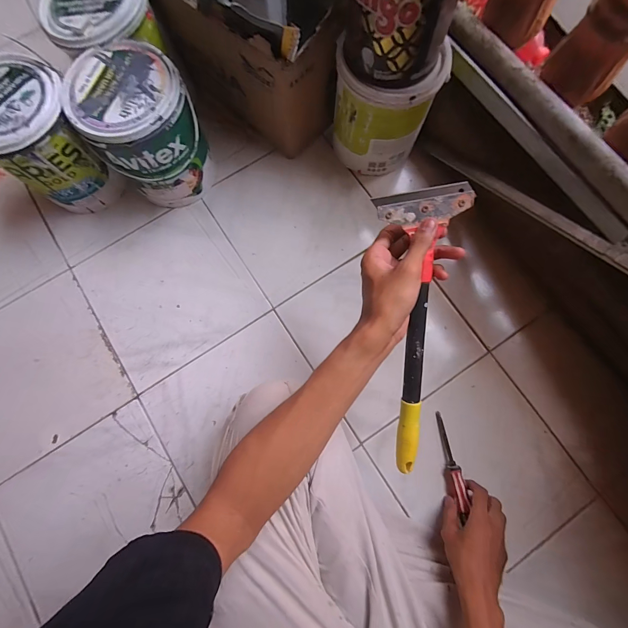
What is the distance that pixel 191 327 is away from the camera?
23.21 inches

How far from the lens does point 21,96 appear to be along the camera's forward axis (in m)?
0.48

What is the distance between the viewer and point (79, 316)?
0.59 meters

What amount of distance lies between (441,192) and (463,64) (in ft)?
1.27

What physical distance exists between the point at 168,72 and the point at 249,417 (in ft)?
1.74

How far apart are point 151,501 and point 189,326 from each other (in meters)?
0.31

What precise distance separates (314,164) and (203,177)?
23.5 cm

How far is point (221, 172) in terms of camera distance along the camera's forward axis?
2.131 feet

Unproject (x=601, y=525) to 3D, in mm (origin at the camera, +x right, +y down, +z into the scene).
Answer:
(483, 355, 518)

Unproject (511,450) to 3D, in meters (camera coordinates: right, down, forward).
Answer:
(0.345, 0.239, 0.539)

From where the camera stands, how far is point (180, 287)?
2.003 ft

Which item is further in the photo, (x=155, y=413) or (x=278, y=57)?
(x=155, y=413)

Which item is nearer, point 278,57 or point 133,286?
point 278,57

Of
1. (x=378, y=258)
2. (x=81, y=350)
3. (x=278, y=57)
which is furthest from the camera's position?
(x=81, y=350)

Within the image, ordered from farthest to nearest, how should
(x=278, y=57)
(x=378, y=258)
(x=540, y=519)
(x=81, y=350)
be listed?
1. (x=81, y=350)
2. (x=540, y=519)
3. (x=278, y=57)
4. (x=378, y=258)

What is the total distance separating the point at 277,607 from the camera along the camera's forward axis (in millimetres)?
373

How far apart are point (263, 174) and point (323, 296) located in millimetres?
291

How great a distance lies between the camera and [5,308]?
0.60 meters

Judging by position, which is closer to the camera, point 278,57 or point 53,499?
point 278,57

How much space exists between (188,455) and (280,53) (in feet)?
2.19

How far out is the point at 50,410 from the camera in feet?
1.87

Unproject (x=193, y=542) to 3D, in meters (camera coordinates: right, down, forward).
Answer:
(-0.101, 0.191, 0.258)

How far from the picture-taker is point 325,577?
1.373ft
